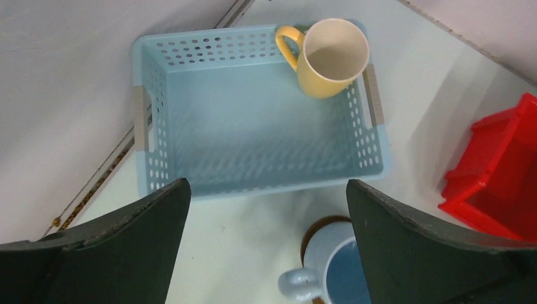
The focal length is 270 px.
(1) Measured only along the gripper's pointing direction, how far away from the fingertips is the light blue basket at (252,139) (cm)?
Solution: 19.3 cm
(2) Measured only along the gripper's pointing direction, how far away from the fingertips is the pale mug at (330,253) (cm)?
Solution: 1.9 cm
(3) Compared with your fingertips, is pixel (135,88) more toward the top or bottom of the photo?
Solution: Top
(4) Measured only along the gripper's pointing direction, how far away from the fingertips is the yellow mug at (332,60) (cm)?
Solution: 26.1 cm
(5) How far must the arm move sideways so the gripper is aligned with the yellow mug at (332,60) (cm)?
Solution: 8.9 cm to the right
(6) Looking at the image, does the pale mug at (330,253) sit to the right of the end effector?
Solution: Yes
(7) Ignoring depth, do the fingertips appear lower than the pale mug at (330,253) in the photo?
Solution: No
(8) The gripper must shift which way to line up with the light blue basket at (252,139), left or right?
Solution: Left
